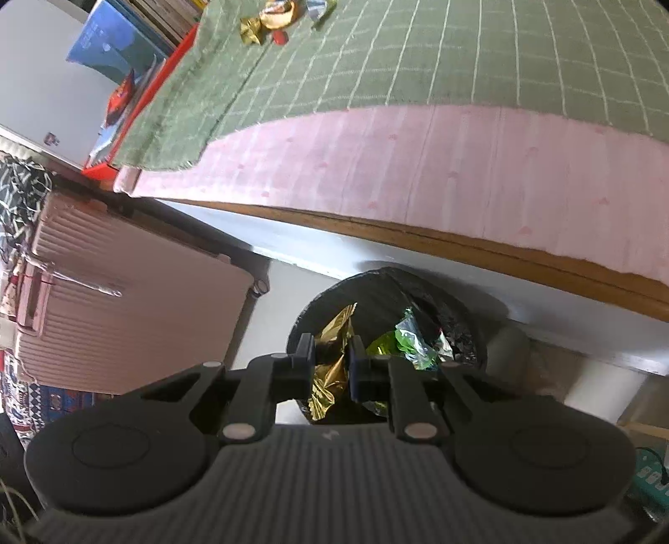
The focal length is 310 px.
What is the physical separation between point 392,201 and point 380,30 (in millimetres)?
180

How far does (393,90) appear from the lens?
7.61 inches

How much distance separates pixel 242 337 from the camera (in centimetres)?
109.0

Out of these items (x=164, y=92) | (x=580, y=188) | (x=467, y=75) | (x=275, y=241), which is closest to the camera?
(x=580, y=188)

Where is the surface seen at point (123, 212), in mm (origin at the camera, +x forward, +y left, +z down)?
(660, 526, -139)

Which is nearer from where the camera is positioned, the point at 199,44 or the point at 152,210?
the point at 199,44

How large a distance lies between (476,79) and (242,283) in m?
0.937

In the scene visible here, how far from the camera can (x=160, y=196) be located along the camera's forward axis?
327 millimetres

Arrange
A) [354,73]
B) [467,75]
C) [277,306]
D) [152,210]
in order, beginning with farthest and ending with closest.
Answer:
[277,306] > [152,210] > [354,73] > [467,75]

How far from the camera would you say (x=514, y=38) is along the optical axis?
154mm

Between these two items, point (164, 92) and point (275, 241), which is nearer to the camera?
point (164, 92)

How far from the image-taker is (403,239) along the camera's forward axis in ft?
0.575

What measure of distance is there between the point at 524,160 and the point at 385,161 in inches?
3.32

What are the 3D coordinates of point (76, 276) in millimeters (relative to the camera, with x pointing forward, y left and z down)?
(538, 582, 21)

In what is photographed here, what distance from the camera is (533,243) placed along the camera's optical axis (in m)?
0.130

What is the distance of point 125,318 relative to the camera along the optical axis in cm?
67.8

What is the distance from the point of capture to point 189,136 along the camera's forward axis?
32.4 cm

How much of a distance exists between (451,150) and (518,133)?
0.043 m

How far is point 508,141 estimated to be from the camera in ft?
0.478

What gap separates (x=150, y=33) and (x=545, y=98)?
0.642 m

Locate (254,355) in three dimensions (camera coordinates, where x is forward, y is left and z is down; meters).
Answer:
(1.046, 0.268, 0.308)

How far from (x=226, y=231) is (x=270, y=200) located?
0.691 meters

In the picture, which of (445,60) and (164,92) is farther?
(164,92)
